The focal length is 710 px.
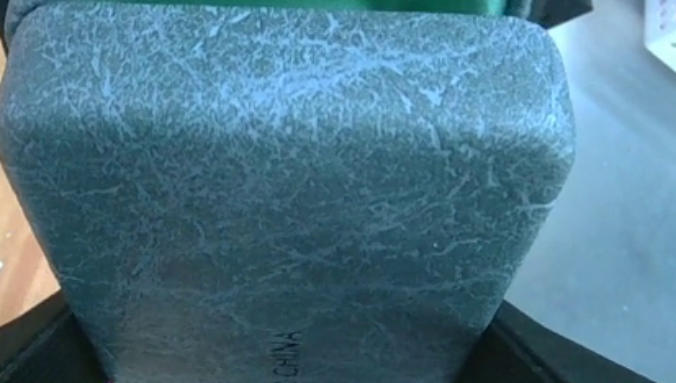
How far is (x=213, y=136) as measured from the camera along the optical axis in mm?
71

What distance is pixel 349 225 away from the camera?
8.3 centimetres

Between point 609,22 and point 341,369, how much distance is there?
64.3 centimetres

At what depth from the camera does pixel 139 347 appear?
111 mm

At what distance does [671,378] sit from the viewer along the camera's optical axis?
1.912ft

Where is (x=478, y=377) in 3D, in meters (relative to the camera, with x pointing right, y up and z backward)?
(0.022, -0.030, -0.116)

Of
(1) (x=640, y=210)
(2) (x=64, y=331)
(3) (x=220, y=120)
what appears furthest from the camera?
(1) (x=640, y=210)

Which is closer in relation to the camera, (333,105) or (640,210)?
(333,105)

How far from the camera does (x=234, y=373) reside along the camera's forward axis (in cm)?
11.9

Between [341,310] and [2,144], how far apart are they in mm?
50

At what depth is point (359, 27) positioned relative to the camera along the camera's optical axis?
0.07 m

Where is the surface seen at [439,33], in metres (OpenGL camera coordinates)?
(0.010, 0.017, -0.075)

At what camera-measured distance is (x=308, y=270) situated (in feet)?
0.30

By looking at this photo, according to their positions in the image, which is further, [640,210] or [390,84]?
[640,210]

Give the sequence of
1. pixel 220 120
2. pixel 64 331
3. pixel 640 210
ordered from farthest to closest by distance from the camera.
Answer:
pixel 640 210, pixel 64 331, pixel 220 120

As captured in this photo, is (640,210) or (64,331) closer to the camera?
(64,331)

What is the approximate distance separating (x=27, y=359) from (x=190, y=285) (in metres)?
0.02

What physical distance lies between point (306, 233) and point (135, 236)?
0.02 m

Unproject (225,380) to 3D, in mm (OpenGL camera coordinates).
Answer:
(-20, -33, -122)

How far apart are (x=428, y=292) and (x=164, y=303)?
37 millimetres

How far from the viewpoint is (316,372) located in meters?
0.12

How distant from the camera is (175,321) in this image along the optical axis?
0.10 meters

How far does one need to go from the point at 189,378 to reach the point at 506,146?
0.243 feet
